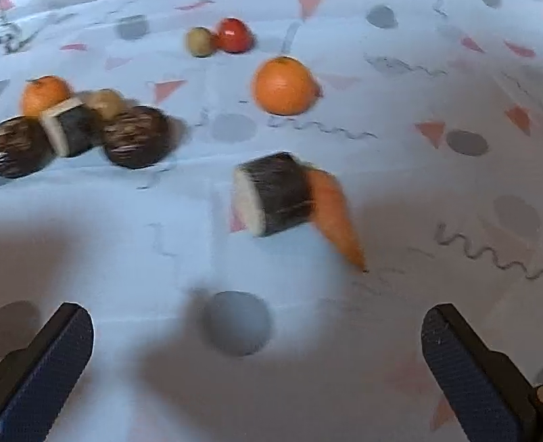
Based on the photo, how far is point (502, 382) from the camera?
7.3 cm

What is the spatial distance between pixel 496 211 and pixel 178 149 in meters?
0.192

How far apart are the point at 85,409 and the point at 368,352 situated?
117 mm

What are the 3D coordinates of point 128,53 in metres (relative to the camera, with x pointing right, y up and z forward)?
(-0.125, 0.145, 0.328)

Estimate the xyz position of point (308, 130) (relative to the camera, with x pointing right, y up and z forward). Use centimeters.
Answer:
(2.4, 5.8, 26.1)

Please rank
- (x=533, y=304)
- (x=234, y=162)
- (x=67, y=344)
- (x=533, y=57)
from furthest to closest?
(x=533, y=57) → (x=234, y=162) → (x=533, y=304) → (x=67, y=344)

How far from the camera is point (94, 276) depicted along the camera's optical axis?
18.5cm

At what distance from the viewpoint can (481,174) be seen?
0.765ft

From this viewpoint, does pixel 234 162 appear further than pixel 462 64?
No

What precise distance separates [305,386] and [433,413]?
0.052 meters

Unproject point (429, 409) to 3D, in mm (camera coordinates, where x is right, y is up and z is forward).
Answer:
(62, -75, 145)

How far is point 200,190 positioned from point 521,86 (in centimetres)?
28.7

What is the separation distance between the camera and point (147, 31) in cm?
33.6

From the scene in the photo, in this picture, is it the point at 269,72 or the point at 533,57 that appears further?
the point at 533,57

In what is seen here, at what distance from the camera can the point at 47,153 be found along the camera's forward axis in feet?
0.789

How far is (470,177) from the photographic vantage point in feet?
0.763

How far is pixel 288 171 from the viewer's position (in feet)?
0.620

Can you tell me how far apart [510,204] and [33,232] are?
27.1 centimetres

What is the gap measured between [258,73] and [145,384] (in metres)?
0.202

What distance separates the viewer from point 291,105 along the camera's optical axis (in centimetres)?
26.2

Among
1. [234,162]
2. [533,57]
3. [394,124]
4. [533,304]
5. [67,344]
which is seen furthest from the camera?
[533,57]

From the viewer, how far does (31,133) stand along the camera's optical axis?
22.6 centimetres

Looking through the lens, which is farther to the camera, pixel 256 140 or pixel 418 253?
pixel 256 140
